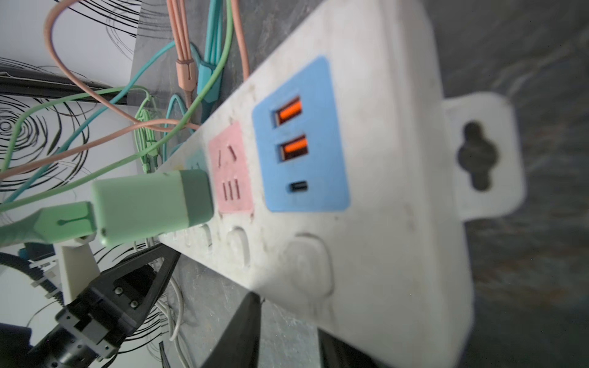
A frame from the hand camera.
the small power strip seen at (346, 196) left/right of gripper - Right
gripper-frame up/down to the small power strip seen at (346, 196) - 6cm up
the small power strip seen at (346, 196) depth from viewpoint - 5cm
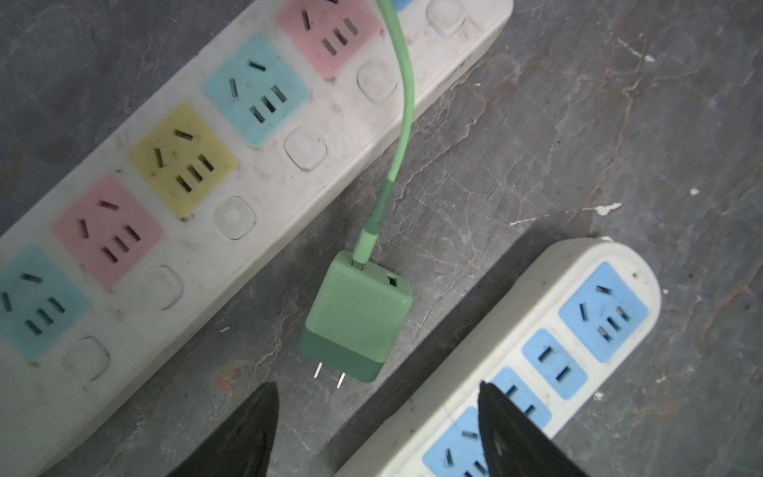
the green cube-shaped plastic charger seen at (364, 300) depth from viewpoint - 12cm
